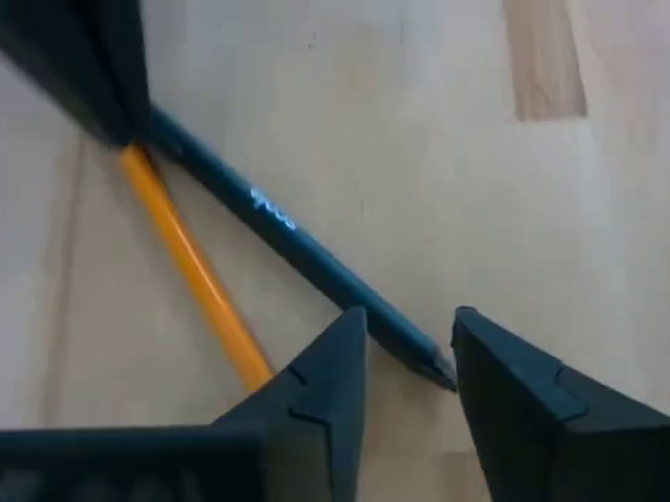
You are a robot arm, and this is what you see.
The surface at <416, 119> and the orange pencil at pixel <191, 272> sit about 0.087 meters from each other.
Of the surface at <34, 193> and the dark pen at pixel <281, 230>, the more remote from the camera is the surface at <34, 193>.
The orange pencil at pixel <191, 272> sits 0.141 meters from the camera.
The segment joining the dark pen at pixel <281, 230> and the surface at <34, 193> has a length of 0.090 meters.
The straight-line distance between the surface at <34, 293> and the surface at <10, 321> is 0.011 meters.
Looking through the camera, the surface at <416, 119> is about 0.151 meters away.
The surface at <76, 303> has a depth from the camera of 0.150 meters.
From the viewpoint of this photo, the surface at <10, 321> is 0.152 meters away.
